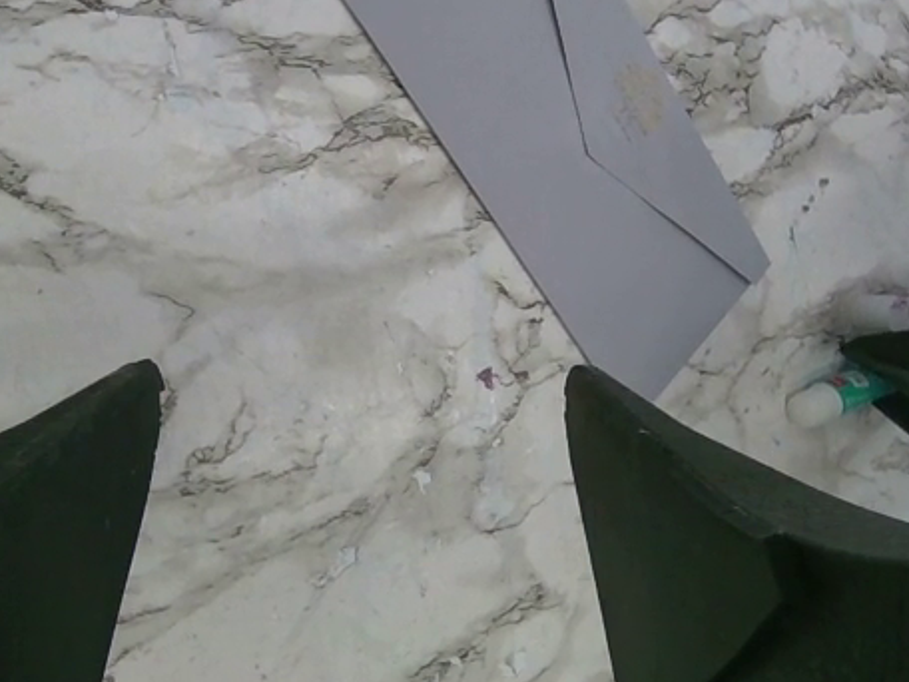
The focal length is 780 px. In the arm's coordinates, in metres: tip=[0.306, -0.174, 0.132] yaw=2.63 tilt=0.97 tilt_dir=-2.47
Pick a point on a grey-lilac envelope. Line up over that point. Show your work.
Grey-lilac envelope: at (561, 136)
Spot straight below the gripper: (199, 342)
Offset right in the image: about 0.145 m
Offset up in the image: about 0.079 m
Image right, in the arm's axes = (cos(yaw), sin(yaw)) = (cos(2.63), sin(2.63)) = (-0.872, 0.490)
Image up, in the arm's axes = (-sin(yaw), cos(yaw)) = (-0.490, -0.872)
Move = offset right * image right + offset up * image up = 0.145 * (-0.872, 0.490) + 0.079 * (-0.490, -0.872) = (-0.165, 0.002) m
New position = tip + move = (0.306, -0.174) + (-0.165, 0.002) = (0.141, -0.172) m
Length of the move = sqrt((-0.165)^2 + 0.002^2) = 0.165 m
Lined up before the move (within 0.02 m)? 0.165 >= 0.02, so no
